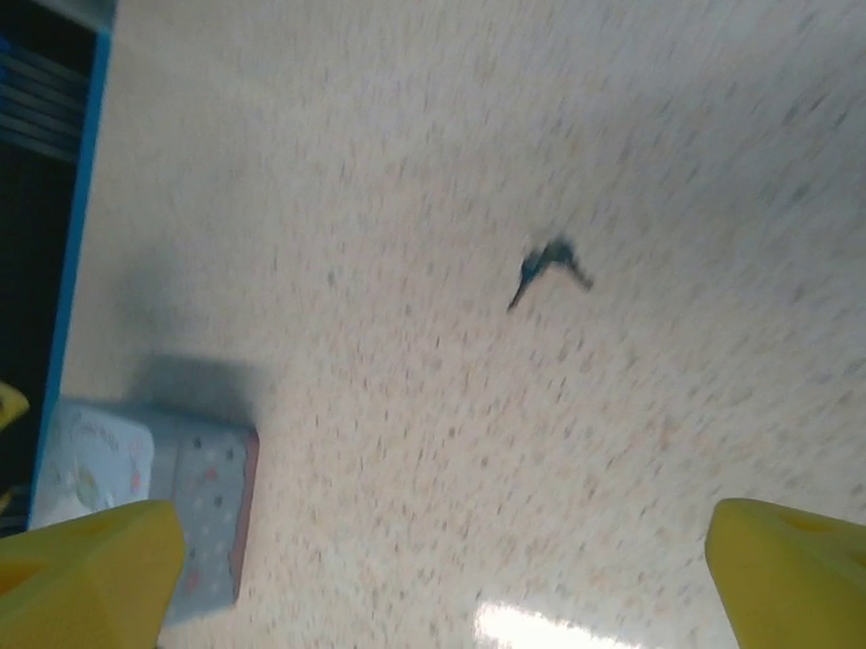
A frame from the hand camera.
**Tell me the sideways offset of the key near (558,253) relative to the end effector. Report lengths in metres. No need to be exact.**
Right 0.06 meters

**How far must the jaws travel forward to reach the level of the key near (558,253) in metres? No need to be exact.**
0.17 meters

